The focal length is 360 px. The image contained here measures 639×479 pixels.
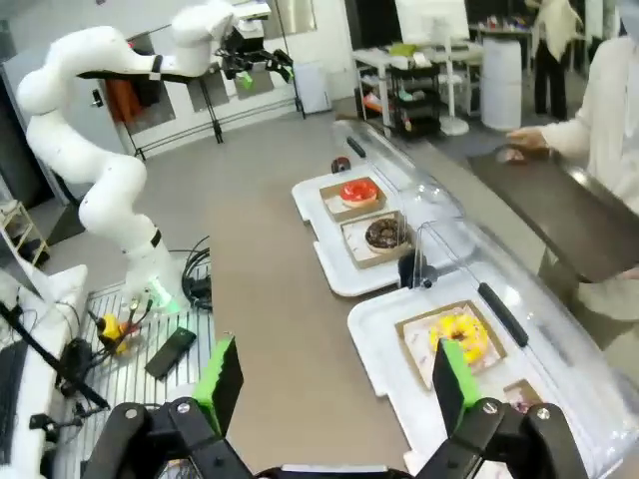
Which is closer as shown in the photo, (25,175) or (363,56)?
(363,56)

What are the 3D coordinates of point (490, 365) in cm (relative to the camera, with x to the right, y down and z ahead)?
(26.1, 18.1, 49.3)

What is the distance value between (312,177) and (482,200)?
159.5 cm

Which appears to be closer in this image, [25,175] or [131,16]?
[131,16]

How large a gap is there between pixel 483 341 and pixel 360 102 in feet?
11.34

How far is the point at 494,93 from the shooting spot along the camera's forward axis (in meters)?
2.78

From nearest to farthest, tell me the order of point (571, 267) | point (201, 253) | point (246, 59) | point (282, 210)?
point (571, 267) < point (246, 59) < point (282, 210) < point (201, 253)

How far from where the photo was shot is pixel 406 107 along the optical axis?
9.730 ft

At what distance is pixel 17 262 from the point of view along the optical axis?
661 millimetres

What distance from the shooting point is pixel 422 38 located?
271.3cm

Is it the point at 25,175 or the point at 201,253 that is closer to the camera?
the point at 201,253

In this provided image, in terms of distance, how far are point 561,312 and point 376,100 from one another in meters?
3.29

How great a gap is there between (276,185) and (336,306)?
526mm

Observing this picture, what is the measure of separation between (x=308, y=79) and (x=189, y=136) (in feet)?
5.12

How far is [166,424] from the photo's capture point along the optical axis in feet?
0.30

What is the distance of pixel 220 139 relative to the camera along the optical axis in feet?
12.79

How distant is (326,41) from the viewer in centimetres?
365.3

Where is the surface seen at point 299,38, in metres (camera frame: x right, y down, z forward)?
(-0.233, -2.326, 3.566)

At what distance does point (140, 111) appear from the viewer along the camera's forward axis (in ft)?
11.81

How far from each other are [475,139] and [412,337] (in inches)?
113.95

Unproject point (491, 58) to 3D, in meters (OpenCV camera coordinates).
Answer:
(1.491, -1.645, 2.603)

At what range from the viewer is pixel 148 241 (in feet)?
2.85

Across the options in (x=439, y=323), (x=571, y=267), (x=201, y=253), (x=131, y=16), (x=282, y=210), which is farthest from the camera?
(x=131, y=16)
